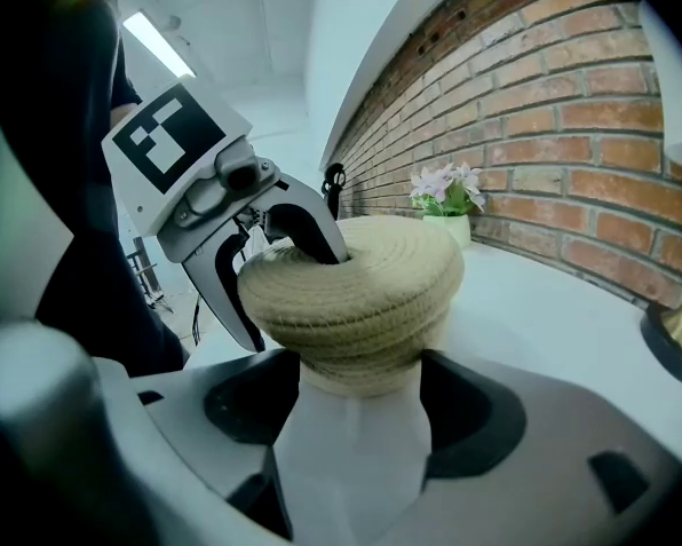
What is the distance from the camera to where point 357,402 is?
121 millimetres

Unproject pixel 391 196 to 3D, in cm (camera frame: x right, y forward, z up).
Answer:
(25.4, 80.1, 38.8)

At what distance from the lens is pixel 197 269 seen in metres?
0.107

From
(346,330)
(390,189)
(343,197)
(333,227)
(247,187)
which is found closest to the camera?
(346,330)

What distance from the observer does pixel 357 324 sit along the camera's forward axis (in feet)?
0.246

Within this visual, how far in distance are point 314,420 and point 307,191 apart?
0.186 metres

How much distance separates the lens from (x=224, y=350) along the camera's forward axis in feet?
0.658

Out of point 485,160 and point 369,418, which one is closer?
point 369,418

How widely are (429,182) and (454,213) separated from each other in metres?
0.092

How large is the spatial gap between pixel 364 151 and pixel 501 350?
1.216m

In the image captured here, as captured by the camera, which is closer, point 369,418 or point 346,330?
point 346,330

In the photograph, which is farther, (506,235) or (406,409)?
(506,235)

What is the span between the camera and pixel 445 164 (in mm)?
412

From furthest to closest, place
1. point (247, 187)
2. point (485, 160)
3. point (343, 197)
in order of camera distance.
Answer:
point (343, 197)
point (485, 160)
point (247, 187)

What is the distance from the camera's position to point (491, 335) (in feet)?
0.460

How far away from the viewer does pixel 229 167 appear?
85mm

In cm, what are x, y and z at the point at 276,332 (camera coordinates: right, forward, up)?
(-3.4, 8.5, -3.1)

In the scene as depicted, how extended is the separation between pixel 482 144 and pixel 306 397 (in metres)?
0.571

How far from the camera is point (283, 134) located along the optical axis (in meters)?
2.233

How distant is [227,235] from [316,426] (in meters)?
0.158

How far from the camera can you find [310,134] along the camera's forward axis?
2.269 metres

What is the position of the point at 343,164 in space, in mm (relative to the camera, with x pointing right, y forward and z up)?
(16, 1512, 1059)

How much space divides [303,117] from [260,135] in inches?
29.59
